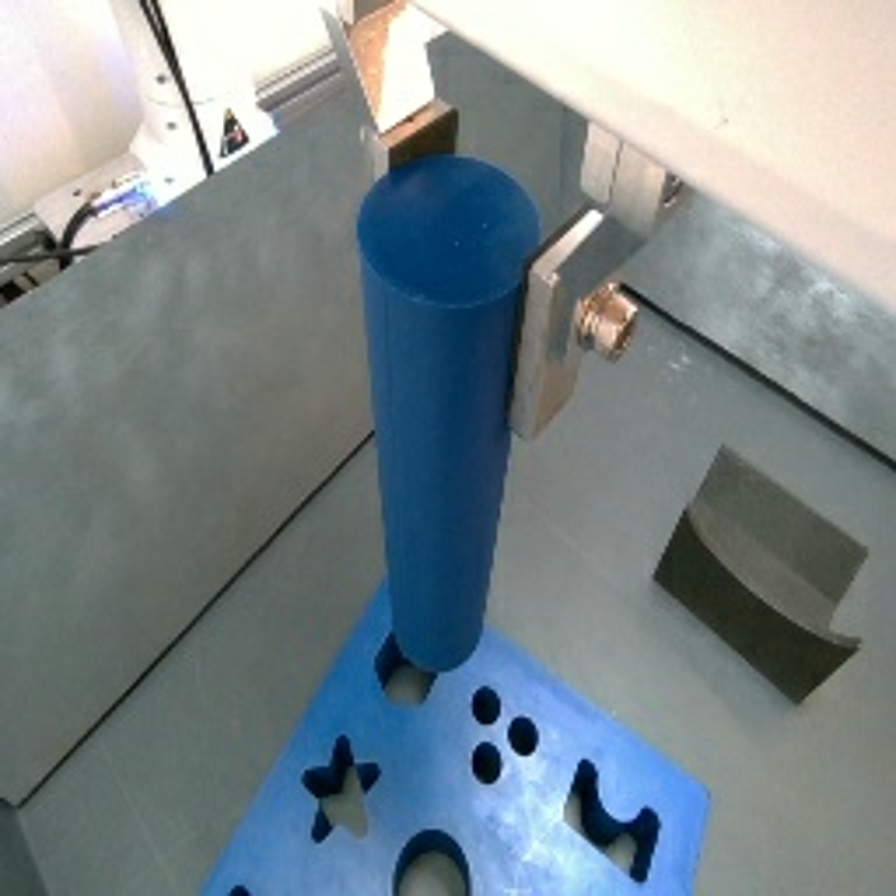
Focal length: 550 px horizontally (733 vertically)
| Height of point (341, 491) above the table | 0 millimeters |
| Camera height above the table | 395 millimeters |
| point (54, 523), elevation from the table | 83 millimeters |
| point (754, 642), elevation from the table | 21 millimeters |
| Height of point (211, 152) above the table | 111 millimeters |
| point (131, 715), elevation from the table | 0 millimeters |
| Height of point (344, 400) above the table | 31 millimeters |
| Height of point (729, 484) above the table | 23 millimeters |
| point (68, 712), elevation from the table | 20 millimeters |
